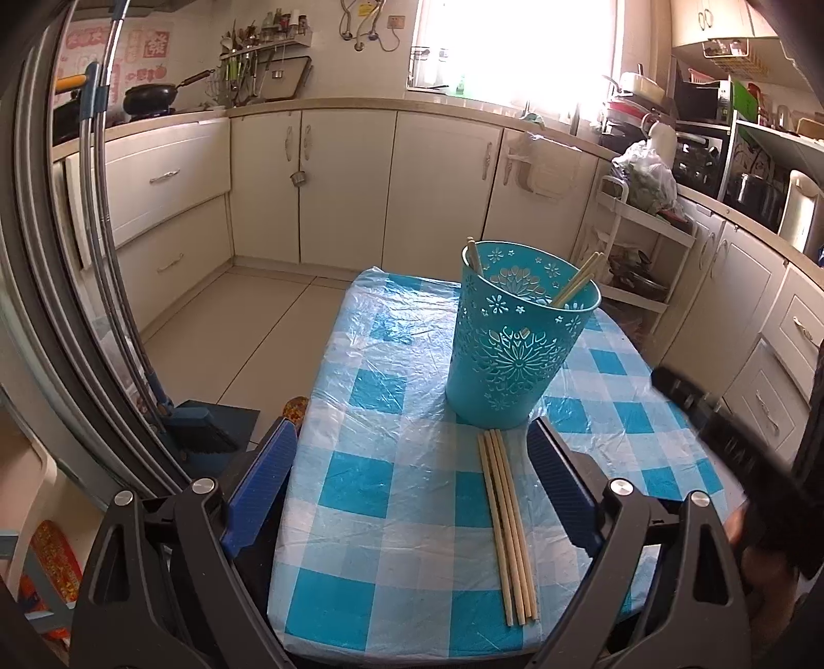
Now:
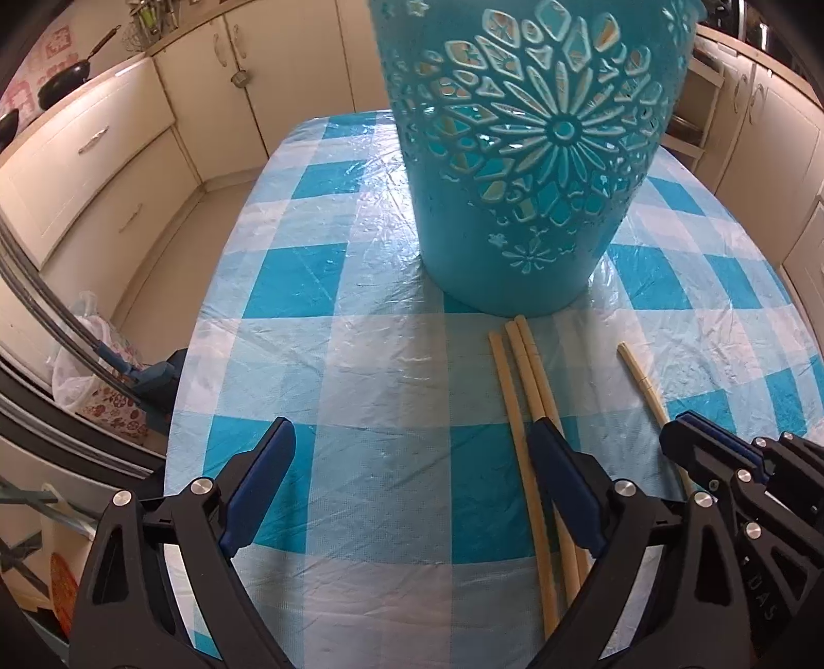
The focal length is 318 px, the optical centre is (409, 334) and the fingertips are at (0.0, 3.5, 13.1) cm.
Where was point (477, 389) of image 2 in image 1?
[470, 458]
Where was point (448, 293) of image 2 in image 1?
[458, 414]
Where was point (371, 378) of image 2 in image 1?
[420, 447]
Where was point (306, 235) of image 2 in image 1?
[381, 366]
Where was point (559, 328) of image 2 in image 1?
[508, 437]
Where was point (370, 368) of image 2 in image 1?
[420, 442]
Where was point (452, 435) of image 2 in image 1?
[457, 474]
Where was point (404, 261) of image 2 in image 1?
[437, 394]
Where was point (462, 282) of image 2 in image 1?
[466, 410]
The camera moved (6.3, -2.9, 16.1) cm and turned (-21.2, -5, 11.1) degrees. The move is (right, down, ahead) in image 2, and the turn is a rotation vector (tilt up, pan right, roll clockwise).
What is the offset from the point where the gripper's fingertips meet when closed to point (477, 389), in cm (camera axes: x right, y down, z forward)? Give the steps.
In image 1: (470, 458)
Lens distortion: too large to triangulate
Estimated depth ≈ 13.2 cm
Right of the camera = (x - centre x) · depth / focal length = (477 - 409) · 13.2 / 318 = 2.8 cm
Down from the camera = (y - centre y) · depth / focal length = (389 - 334) · 13.2 / 318 = 2.3 cm
Offset = (right, down, depth) - fingertips = (2.8, 2.3, 13.2) - (0.0, 3.5, 13.1) = (2.8, -1.2, 0.1) cm
Between the fingers? maybe
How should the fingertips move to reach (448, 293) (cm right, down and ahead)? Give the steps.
In image 1: (458, 414)
Lens distortion: too large to triangulate
Estimated depth ≈ 16.0 cm
Right of the camera = (x - centre x) · depth / focal length = (448 - 409) · 16.0 / 318 = 2.0 cm
Down from the camera = (y - centre y) · depth / focal length = (293 - 334) · 16.0 / 318 = -2.1 cm
Offset = (right, down, depth) - fingertips = (2.0, -2.1, 16.0) - (0.0, 3.5, 13.1) = (2.0, -5.6, 2.9) cm
Between the fingers? no
